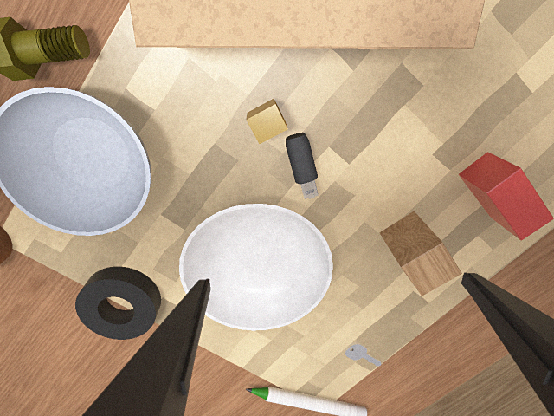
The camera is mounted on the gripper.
How far away does the plug at pixel [302, 163] sit from the point where this was shot? [cm] Answer: I'd estimate 26.4 cm.
Tell which is farther away: the bolt at pixel [37, 48] or the surface at [222, 347]. Answer: The surface at [222, 347].
What's the depth of the bowl at pixel [258, 266] in this frame? [cm] Answer: Depth: 31.6 cm.
